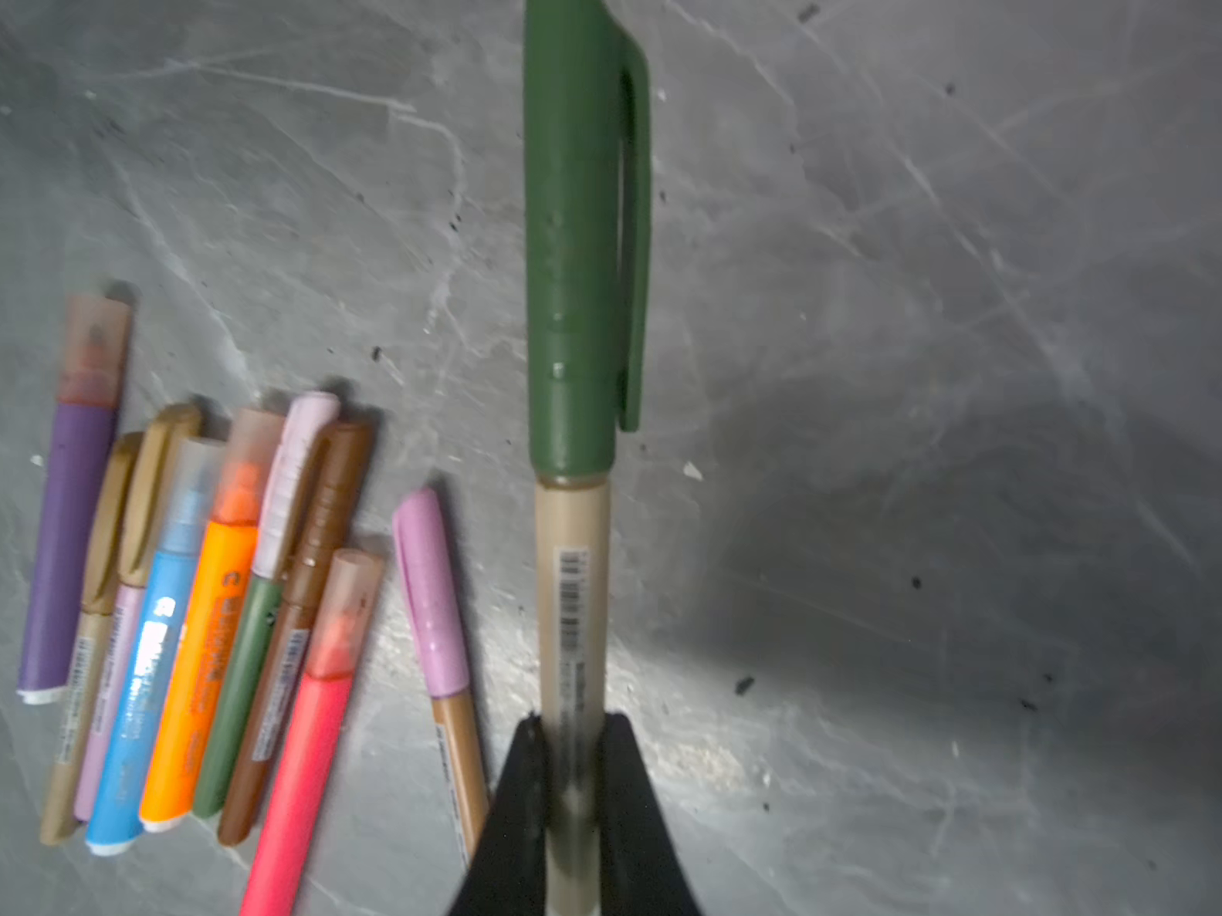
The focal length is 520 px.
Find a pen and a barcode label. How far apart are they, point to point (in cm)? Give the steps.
Pen: at (99, 319), depth ~ 18.1 cm
Barcode label: at (269, 731), depth ~ 16.8 cm
Gap in the image plane ~ 14.4 cm
Depth gap = 18.1 - 16.8 = 1.3 cm
Total distance = sqrt(gap in the image plane**2 + depth gap**2) = sqrt(14.4**2 + 1.3**2) = 14.5 cm
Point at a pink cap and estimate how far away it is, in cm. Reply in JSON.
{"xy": [418, 525], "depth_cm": 16.0}
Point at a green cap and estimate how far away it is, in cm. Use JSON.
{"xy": [588, 152], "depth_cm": 6.4}
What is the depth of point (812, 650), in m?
0.150
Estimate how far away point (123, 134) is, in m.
0.192
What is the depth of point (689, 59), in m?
0.160
